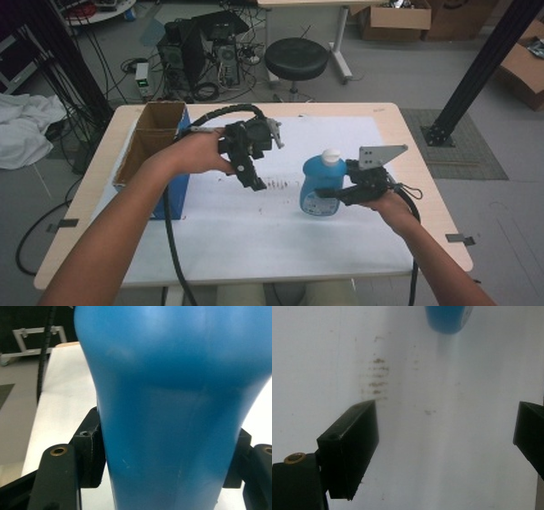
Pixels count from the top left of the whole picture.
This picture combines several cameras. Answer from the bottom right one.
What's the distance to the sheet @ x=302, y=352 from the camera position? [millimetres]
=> 309 millimetres
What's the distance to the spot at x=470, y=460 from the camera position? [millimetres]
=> 277 millimetres
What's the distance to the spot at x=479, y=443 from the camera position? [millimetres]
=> 274 millimetres
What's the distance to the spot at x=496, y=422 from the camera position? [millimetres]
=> 270 millimetres
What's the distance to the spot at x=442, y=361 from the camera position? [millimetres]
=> 279 millimetres
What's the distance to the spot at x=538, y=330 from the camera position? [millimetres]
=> 259 millimetres
